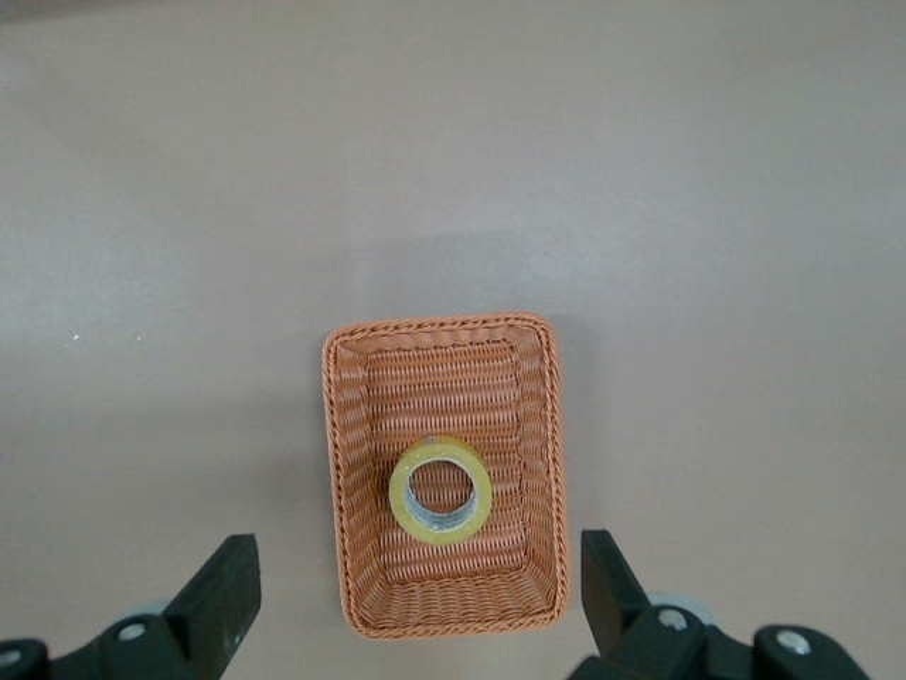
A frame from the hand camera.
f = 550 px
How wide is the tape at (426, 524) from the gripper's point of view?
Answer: Around 11.0 cm, I'd say.
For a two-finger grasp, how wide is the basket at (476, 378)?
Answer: 24.2 cm wide.
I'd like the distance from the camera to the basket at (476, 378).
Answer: Estimated at 62.8 cm.
